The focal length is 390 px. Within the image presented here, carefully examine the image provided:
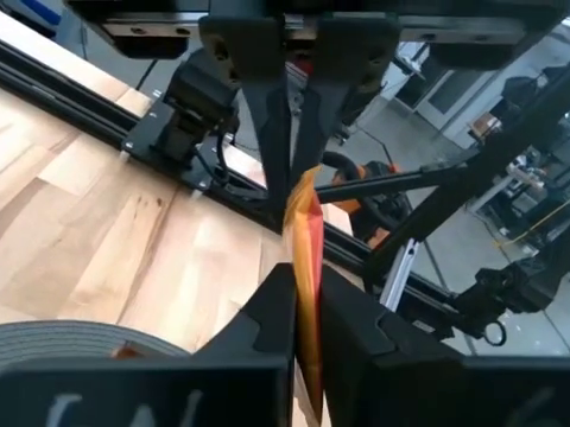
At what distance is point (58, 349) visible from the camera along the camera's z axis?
0.949 ft

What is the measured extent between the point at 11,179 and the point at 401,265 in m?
0.516

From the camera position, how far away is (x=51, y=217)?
372 mm

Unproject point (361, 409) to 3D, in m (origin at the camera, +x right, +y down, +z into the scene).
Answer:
(0.013, 0.033, 0.065)

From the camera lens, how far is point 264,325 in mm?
69

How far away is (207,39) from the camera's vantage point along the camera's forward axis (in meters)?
0.140

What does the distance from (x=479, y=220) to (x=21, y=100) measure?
17.836 feet

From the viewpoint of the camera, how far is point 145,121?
0.543 meters

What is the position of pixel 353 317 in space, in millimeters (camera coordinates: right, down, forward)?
(13, 20, 74)

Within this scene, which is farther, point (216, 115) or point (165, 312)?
point (216, 115)

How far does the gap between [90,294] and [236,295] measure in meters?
0.162

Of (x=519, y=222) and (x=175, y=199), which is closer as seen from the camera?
(x=175, y=199)

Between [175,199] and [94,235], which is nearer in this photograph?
[94,235]

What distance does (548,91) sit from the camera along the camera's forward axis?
0.472 metres

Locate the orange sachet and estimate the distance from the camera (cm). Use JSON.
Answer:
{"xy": [301, 279], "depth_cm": 8.9}

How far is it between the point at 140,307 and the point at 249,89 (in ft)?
0.928

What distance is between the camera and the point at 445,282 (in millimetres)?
3067

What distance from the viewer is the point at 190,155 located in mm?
524
